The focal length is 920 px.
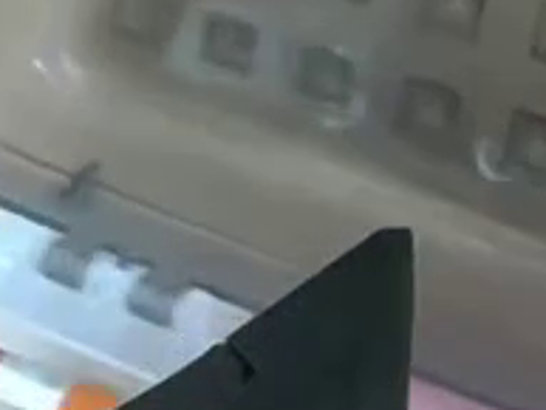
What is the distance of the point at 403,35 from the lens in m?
0.141

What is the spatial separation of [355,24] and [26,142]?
2.49 inches

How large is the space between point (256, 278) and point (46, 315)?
0.132 feet

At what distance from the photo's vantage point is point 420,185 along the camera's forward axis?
0.467 feet

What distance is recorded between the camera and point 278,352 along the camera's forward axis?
77mm

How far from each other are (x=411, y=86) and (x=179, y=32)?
0.041 meters

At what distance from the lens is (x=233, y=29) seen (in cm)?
15.3

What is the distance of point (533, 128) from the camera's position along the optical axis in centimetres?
13.3

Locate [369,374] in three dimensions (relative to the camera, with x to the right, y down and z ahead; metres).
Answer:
(0.009, 0.015, 0.083)

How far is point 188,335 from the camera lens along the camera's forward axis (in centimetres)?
15.8

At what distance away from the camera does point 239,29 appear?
0.500 feet

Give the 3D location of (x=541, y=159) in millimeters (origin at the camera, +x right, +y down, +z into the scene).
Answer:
(40, -7, 133)

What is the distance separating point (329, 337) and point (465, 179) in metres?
0.067

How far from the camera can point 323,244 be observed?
0.493ft

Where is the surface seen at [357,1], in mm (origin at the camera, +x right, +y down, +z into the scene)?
(13, -32, 144)

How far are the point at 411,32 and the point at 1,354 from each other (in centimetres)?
9.3

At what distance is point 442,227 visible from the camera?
0.141 metres

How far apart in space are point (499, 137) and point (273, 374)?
75 millimetres
